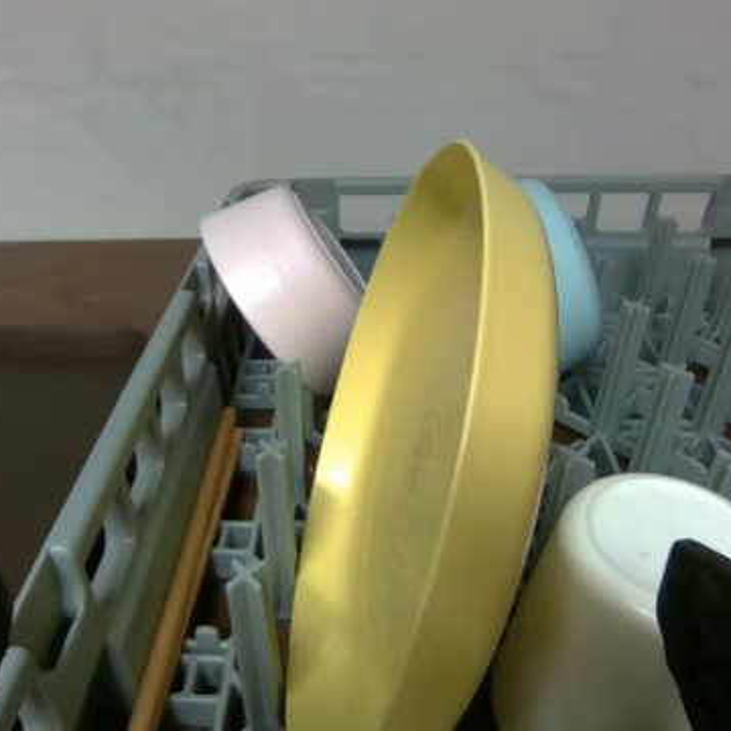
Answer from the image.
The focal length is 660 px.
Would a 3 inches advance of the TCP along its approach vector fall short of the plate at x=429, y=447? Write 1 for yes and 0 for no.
1
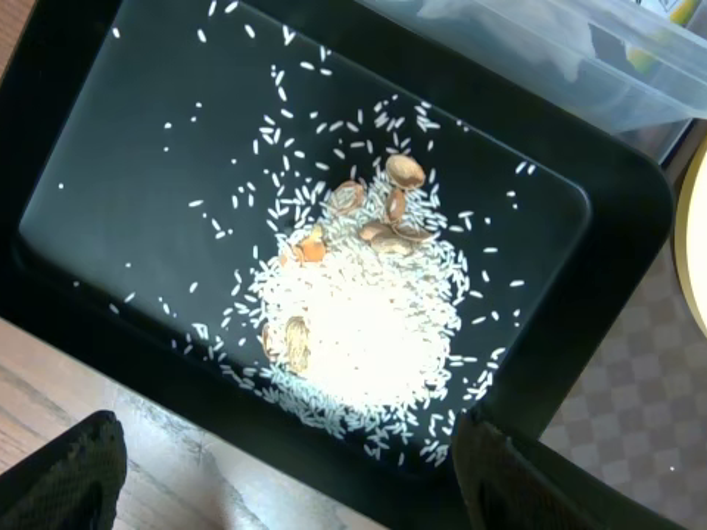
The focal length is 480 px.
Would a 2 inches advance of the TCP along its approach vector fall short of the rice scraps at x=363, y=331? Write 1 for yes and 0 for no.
1
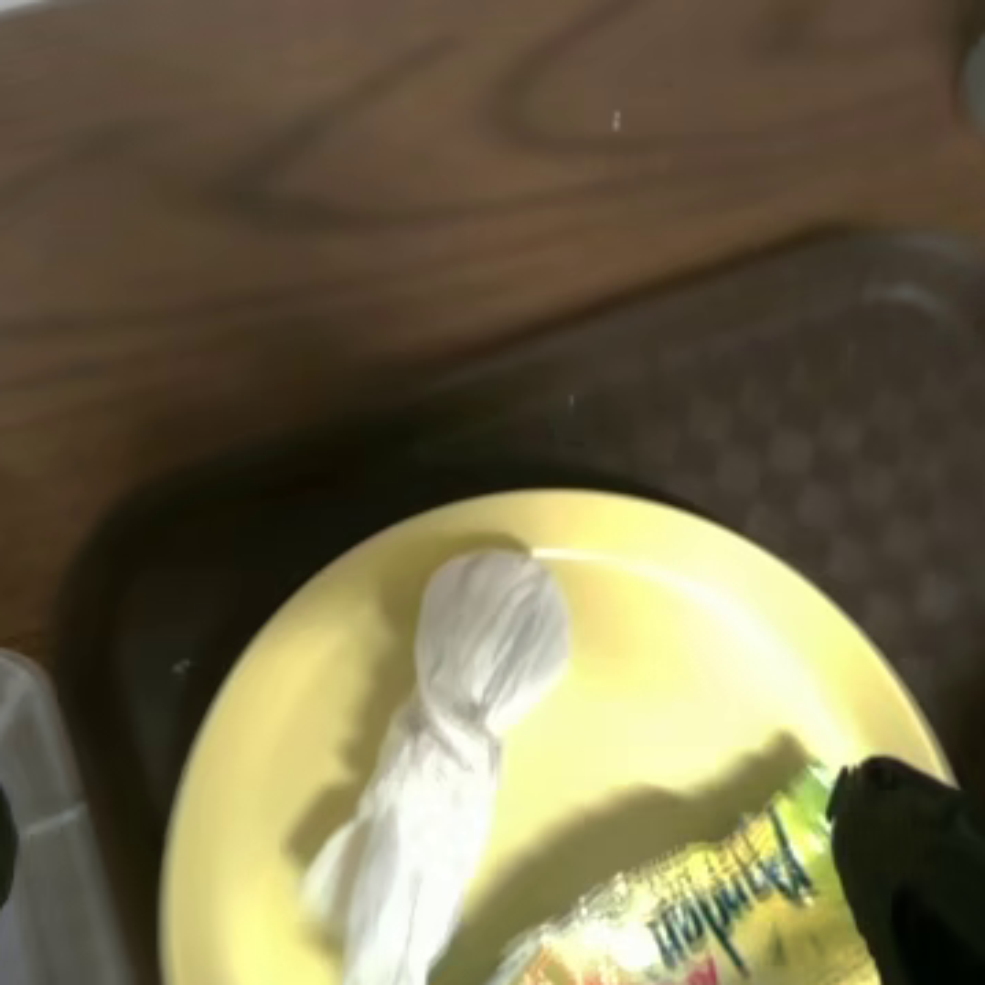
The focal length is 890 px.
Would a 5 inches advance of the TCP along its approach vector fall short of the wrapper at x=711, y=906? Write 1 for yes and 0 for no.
0
